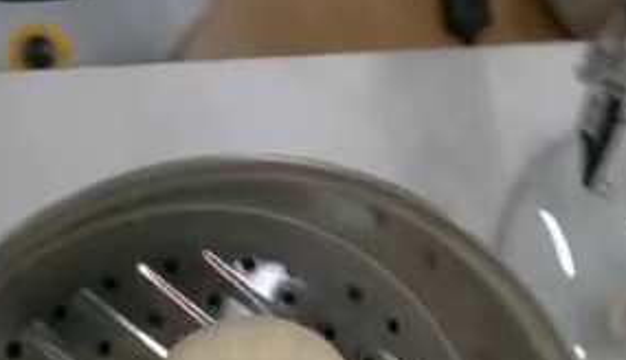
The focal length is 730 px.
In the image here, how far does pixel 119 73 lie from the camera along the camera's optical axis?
0.463m

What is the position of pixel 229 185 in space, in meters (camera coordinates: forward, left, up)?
(0.267, 0.031, -0.002)

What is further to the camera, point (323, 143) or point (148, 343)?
point (323, 143)

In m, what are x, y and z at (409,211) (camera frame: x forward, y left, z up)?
(0.273, -0.035, -0.012)

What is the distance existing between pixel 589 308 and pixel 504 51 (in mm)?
206

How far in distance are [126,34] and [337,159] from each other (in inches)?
22.51

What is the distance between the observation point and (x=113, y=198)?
0.247 meters

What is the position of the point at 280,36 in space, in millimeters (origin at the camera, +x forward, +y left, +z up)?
(1375, 66, 261)

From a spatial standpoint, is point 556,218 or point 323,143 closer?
point 323,143

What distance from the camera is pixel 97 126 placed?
1.480 ft

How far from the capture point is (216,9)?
1329 millimetres

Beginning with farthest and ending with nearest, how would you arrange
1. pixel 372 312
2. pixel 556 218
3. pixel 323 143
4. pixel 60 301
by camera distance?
pixel 556 218, pixel 323 143, pixel 372 312, pixel 60 301

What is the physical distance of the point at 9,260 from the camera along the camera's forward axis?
23.6cm

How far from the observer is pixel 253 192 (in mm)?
284

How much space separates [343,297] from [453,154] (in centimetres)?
25.3

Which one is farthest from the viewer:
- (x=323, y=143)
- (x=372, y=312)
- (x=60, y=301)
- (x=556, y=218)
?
(x=556, y=218)

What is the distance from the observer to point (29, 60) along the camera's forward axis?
912 millimetres

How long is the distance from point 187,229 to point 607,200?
16.27 inches

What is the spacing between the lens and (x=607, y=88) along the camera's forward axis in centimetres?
52.5

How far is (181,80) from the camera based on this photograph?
479 millimetres

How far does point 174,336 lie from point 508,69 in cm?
39.0

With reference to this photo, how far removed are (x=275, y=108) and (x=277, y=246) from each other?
0.200 metres
